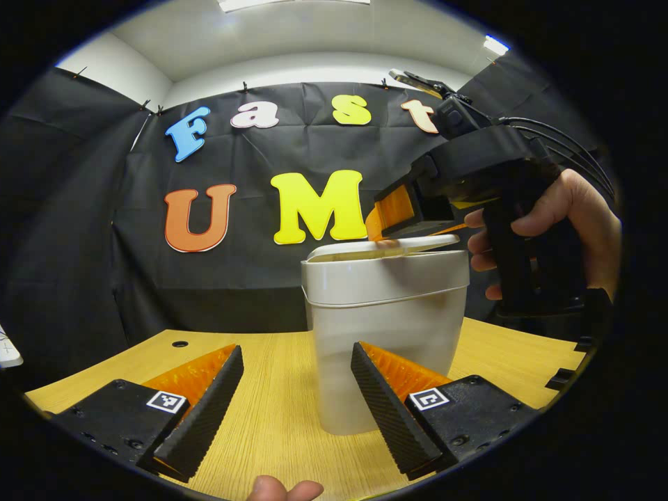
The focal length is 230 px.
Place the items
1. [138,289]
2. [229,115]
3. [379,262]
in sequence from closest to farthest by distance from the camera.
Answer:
[379,262] → [138,289] → [229,115]

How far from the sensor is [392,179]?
2.723 feet

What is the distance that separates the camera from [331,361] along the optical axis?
183 mm

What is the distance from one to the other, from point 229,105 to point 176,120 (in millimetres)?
287

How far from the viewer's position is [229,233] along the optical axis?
0.70m

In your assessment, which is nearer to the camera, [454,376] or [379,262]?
[379,262]

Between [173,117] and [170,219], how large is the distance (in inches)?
25.97

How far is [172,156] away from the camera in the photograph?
0.68 meters

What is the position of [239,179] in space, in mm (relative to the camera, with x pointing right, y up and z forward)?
(-342, 302, 730)

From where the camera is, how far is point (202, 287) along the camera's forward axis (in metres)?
0.65

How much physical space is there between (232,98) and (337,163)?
2.234 ft

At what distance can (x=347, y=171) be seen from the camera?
0.80 m

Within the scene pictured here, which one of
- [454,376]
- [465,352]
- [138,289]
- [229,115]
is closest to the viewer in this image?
[454,376]

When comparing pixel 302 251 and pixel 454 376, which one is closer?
pixel 454 376

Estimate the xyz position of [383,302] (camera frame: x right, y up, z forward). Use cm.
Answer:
(4.2, -4.8, 17.7)

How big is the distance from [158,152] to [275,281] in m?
0.85

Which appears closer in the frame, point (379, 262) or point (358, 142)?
point (379, 262)

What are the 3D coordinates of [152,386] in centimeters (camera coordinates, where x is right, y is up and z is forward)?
(-8.3, -7.5, 5.9)

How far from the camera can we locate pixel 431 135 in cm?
87.4

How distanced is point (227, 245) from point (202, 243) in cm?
10.2

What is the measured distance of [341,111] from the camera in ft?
2.74

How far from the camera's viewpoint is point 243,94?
30.38 inches

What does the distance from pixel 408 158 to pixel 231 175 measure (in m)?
0.74
